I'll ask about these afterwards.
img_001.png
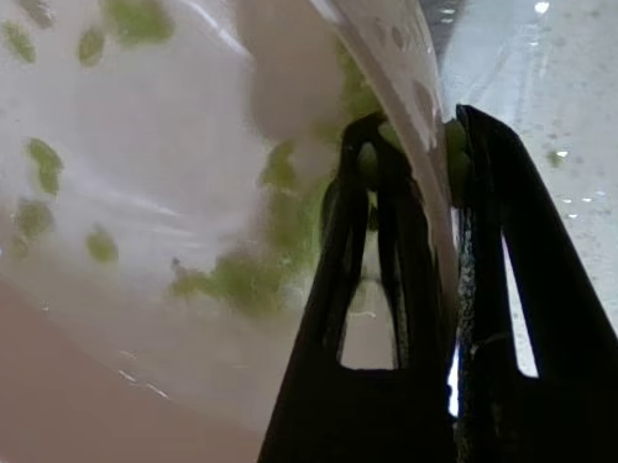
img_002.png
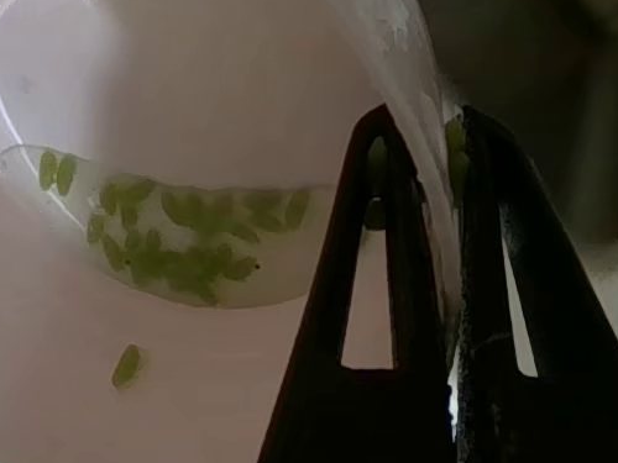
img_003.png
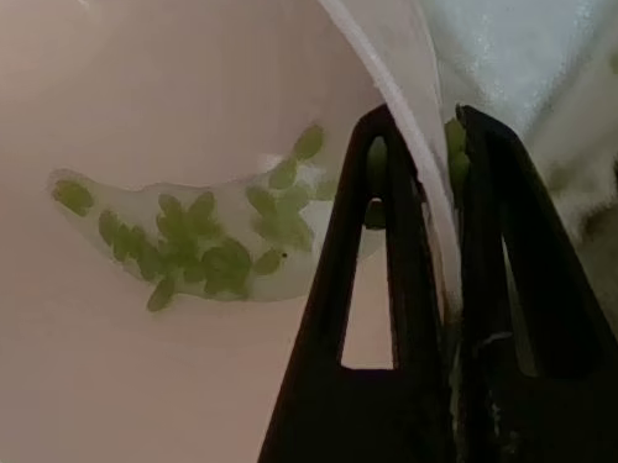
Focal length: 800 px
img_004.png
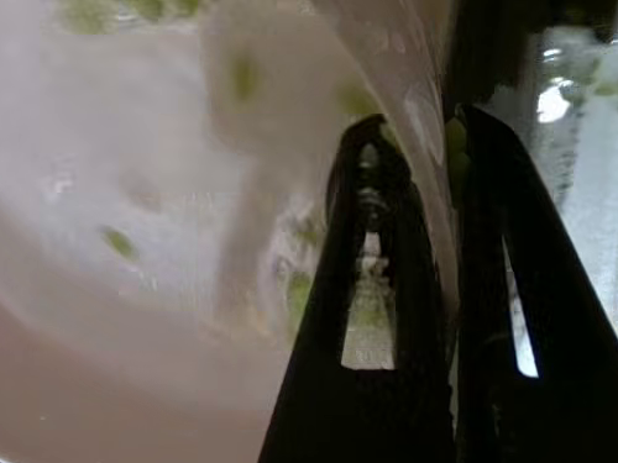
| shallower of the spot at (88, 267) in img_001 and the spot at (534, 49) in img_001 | The spot at (88, 267) in img_001 |
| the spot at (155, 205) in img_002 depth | 19.4 centimetres |
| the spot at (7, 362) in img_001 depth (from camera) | 21.2 centimetres |
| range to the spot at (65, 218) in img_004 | 20.8 centimetres |
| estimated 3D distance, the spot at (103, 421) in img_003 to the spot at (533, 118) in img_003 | 24.5 centimetres |
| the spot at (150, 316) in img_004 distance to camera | 21.0 centimetres |
